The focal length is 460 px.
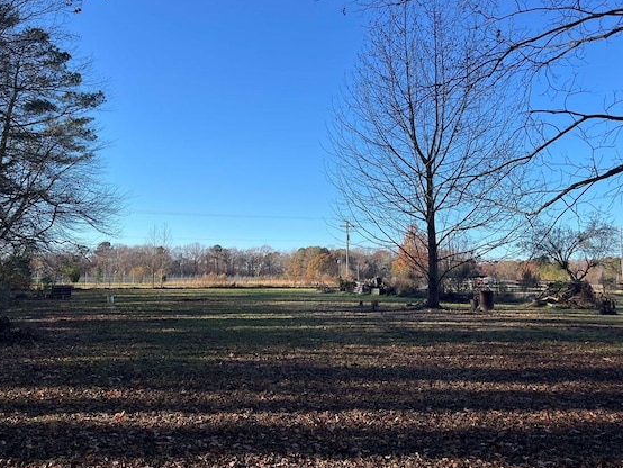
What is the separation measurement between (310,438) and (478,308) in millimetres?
16560

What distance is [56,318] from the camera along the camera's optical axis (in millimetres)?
14157

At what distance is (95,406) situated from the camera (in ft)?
15.7

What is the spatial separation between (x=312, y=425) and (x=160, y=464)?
140 centimetres

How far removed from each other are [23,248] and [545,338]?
40.7 ft

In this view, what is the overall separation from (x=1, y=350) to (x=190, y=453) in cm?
667

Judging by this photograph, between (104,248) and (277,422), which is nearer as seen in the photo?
(277,422)

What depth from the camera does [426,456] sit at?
3.54m

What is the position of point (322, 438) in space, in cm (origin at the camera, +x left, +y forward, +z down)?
(-9, 393, 172)

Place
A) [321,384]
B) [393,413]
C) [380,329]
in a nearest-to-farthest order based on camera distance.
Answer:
[393,413] → [321,384] → [380,329]

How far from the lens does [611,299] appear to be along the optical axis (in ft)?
63.6

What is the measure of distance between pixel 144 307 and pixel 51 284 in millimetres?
10085

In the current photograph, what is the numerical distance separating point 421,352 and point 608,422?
3937mm

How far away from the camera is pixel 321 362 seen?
286 inches

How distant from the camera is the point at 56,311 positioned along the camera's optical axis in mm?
17179

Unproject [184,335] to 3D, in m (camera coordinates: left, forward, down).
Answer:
(2.91, 10.62, 2.34)

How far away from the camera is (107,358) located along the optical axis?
300 inches

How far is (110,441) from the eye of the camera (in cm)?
379

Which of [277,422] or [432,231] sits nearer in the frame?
[277,422]

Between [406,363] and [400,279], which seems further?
[400,279]

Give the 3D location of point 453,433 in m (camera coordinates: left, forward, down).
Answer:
(-1.23, 4.03, 1.73)

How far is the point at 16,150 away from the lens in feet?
34.0

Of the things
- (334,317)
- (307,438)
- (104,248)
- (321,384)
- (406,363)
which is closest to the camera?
(307,438)
